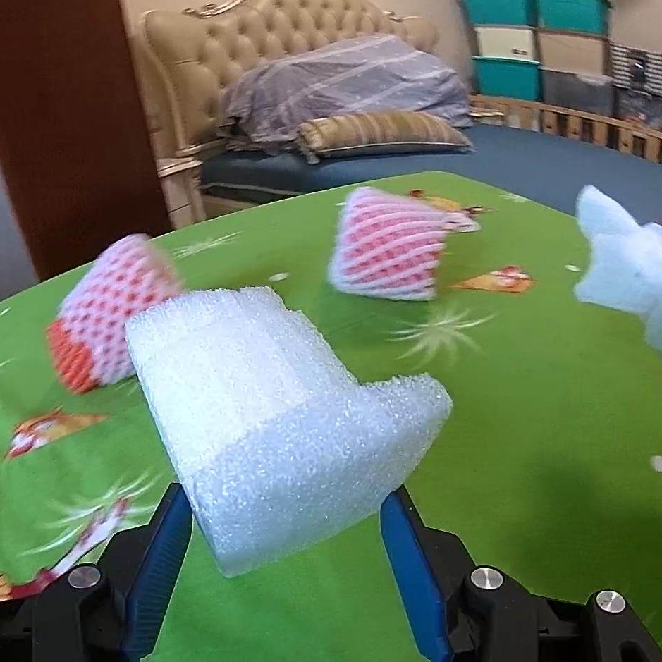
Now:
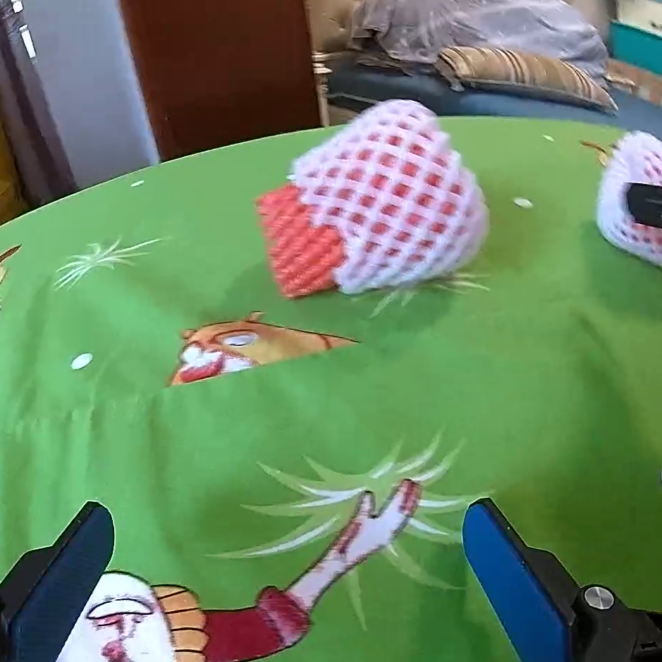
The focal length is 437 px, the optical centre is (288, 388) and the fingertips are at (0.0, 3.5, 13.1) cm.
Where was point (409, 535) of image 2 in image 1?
[120, 530]
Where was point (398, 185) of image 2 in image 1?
[114, 305]
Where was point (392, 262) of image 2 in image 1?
[124, 358]
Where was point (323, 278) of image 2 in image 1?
[89, 377]
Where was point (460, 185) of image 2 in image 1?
[151, 295]
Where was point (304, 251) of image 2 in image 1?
[74, 361]
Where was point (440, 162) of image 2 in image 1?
[136, 282]
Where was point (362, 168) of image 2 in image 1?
[93, 298]
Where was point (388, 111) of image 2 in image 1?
[114, 248]
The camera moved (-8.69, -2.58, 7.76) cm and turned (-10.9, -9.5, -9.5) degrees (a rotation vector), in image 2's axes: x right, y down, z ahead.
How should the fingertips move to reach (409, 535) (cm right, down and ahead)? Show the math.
In image 1: (120, 530)
Lens distortion: too large to triangulate
Depth ≈ 12.0 cm
Right of the camera ≈ 3.6 cm
Down from the camera ≈ 4.3 cm
Offset = (right, down, depth) − fingertips = (3.6, 4.3, 12.0) − (0.0, 3.5, 13.1) = (3.6, 0.8, -1.1) cm
Between the fingers? maybe
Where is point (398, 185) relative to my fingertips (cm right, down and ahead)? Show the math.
In image 1: (114, 305)
Lens distortion: too large to triangulate
Depth ≈ 14.4 cm
Right of the camera ≈ 4.0 cm
Down from the camera ≈ -7.4 cm
Offset = (right, down, depth) − fingertips = (4.0, -7.4, 14.4) − (0.0, 3.5, 13.1) = (4.0, -10.9, 1.3) cm
Between the fingers? no
